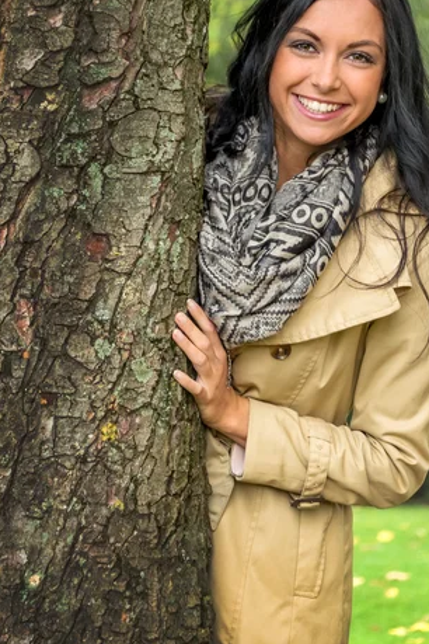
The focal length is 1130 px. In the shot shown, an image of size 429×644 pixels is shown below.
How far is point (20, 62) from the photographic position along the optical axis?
2154mm

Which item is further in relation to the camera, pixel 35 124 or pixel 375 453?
pixel 375 453

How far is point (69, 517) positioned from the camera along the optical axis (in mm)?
2270

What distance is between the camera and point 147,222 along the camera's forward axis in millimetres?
2300

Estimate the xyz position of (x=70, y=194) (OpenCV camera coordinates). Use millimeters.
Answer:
(-283, -252, 2228)

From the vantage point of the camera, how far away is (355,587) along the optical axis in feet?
21.6

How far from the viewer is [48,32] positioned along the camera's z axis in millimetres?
2157

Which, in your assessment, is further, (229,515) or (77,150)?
(229,515)

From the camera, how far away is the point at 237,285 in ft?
8.14

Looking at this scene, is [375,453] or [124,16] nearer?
[124,16]

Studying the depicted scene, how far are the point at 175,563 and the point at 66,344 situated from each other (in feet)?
1.77

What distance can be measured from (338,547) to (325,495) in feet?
0.48

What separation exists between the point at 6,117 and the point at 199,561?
1.04 m

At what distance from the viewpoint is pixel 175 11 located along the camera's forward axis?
2283 millimetres

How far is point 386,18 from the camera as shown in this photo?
108 inches

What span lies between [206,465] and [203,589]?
29cm

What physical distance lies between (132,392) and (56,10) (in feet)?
2.51

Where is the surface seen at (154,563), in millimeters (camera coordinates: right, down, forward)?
(-124, 502, 2367)

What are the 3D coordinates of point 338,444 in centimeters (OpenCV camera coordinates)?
(29, 28, 264)

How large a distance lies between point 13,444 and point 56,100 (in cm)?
68

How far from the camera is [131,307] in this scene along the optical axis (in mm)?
2296
